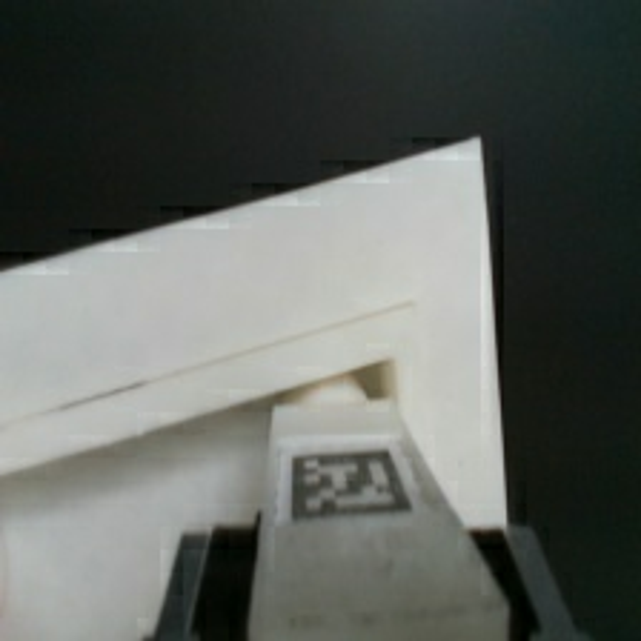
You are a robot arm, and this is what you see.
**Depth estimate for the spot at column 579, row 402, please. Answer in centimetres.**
The distance from the camera to the spot at column 579, row 402 is 15.0 centimeters.

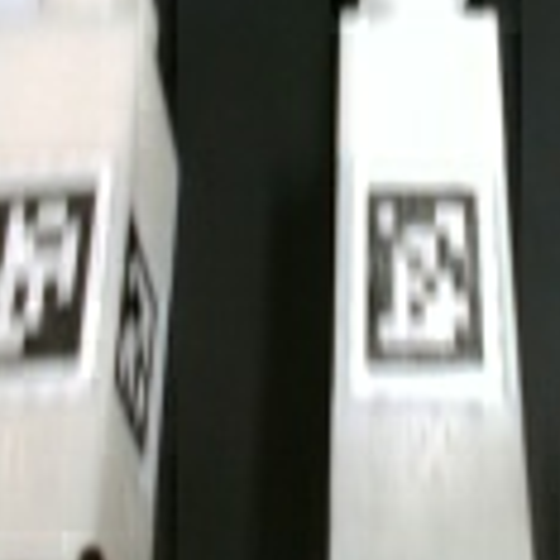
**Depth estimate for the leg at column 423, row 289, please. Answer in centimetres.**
The distance from the camera to the leg at column 423, row 289 is 12.2 centimeters.

